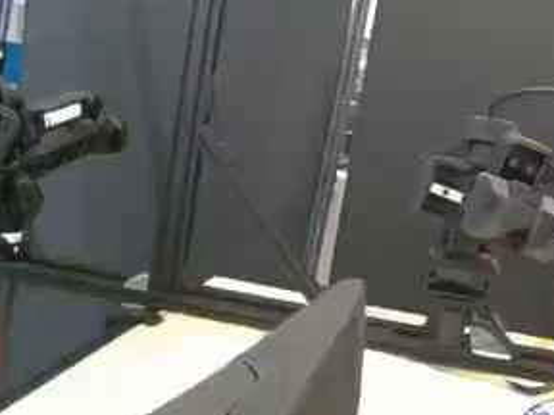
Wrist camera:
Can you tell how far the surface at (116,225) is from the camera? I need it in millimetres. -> 1621 mm
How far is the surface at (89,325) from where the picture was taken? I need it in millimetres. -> 856 mm
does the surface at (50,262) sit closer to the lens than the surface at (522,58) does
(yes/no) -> yes
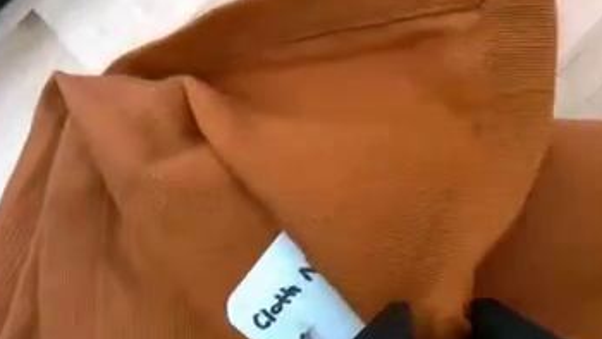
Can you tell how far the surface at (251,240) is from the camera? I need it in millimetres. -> 120 mm
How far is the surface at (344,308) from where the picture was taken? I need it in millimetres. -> 109 mm
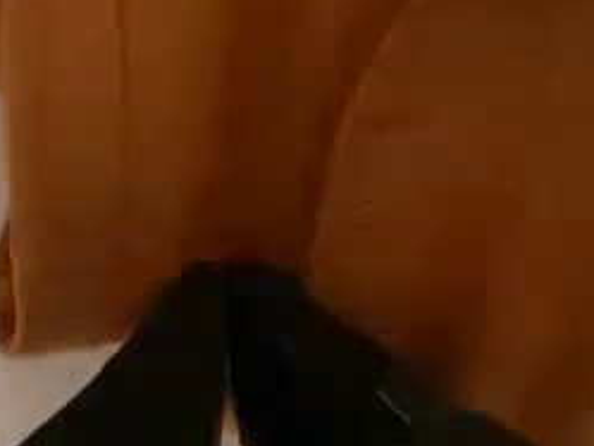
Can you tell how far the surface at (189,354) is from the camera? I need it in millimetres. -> 76 mm
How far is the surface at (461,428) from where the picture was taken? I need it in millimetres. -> 67 mm
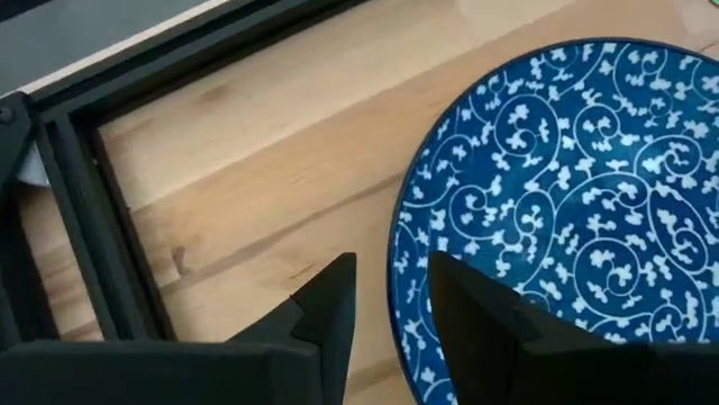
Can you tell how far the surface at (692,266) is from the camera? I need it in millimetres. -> 167 mm
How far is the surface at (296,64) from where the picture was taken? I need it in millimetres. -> 199 mm
